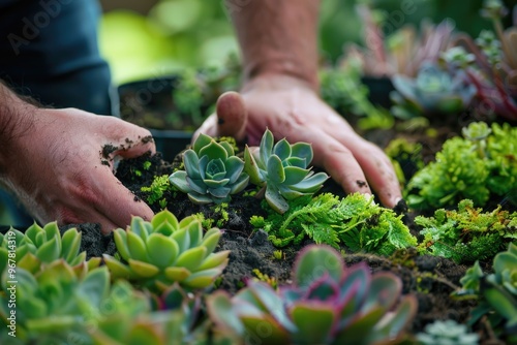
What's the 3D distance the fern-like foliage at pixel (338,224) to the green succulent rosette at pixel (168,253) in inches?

7.5

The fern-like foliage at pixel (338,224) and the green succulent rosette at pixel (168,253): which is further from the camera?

fern-like foliage

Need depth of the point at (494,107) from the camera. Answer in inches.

43.1

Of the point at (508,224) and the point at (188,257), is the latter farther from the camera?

no

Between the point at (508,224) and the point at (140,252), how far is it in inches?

12.8

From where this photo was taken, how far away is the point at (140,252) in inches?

27.2

